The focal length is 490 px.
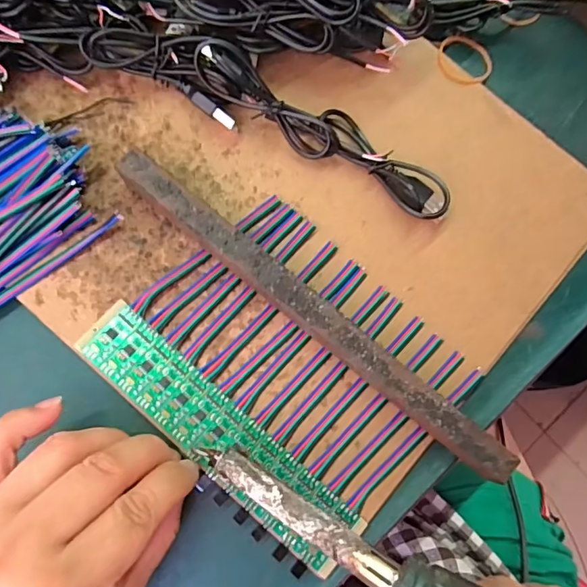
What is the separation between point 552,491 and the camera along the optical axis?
1.00m

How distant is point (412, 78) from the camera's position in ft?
0.94

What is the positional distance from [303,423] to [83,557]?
0.368ft

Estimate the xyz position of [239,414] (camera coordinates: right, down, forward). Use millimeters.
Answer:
(-27, 60, 241)

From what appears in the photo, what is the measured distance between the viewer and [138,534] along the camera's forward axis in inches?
7.24

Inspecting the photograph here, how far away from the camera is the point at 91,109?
27.1cm

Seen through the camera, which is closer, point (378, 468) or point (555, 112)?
point (378, 468)

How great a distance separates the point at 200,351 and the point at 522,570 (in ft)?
0.95

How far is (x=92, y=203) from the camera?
259 mm

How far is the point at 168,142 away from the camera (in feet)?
0.89

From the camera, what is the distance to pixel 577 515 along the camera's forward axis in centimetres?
98.4

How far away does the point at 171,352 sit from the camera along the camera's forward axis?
24.5 centimetres

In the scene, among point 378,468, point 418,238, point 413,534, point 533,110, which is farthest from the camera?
point 413,534

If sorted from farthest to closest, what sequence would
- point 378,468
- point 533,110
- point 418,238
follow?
1. point 533,110
2. point 418,238
3. point 378,468

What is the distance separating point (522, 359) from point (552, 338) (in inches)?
0.81

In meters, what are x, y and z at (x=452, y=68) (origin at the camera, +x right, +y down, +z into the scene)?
(0.092, -0.129, 0.291)

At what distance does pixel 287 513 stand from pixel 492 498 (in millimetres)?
262

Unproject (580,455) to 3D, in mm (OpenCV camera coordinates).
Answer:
(596, 337, 1007)

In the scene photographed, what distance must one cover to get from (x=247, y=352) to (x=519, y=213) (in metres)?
0.17

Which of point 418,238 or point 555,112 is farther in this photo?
point 555,112

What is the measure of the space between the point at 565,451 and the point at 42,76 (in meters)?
1.11

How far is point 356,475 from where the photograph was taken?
0.784 feet

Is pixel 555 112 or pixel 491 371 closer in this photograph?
pixel 491 371
